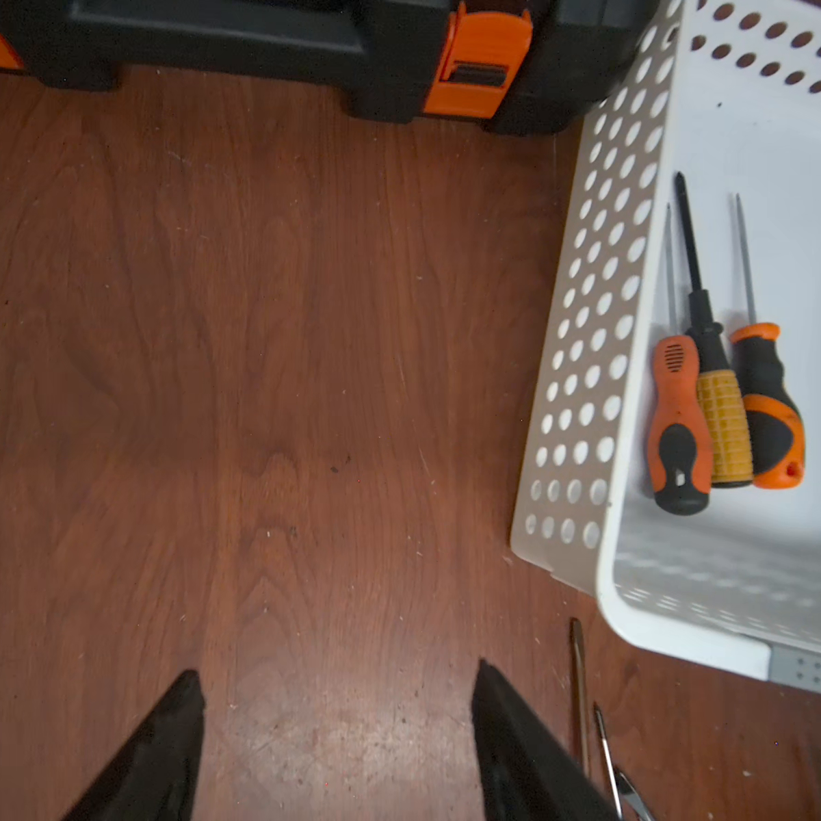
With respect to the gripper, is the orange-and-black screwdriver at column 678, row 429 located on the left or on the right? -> Right.
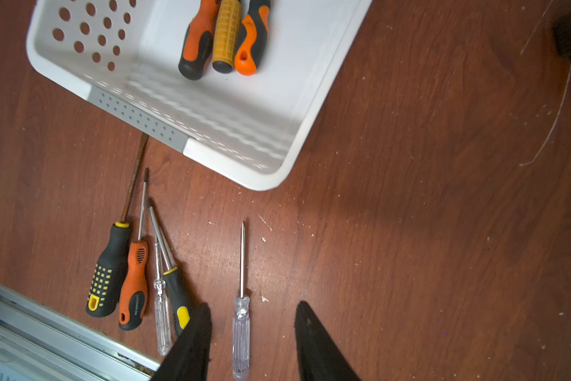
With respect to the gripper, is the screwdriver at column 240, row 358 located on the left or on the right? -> Left.
